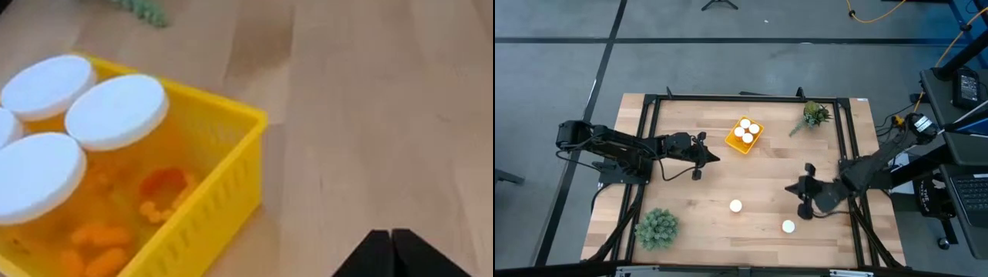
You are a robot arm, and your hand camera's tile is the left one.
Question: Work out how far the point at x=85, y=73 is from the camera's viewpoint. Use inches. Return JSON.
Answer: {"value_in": 10.3}

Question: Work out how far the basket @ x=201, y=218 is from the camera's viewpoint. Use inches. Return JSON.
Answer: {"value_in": 8.1}

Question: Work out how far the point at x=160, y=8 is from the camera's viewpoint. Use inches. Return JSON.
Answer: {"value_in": 17.8}

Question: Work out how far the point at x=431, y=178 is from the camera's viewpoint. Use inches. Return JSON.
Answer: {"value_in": 9.6}

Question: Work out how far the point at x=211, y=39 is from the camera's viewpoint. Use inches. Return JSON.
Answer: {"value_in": 15.6}

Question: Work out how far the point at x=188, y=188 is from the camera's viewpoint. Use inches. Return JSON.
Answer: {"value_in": 10.5}

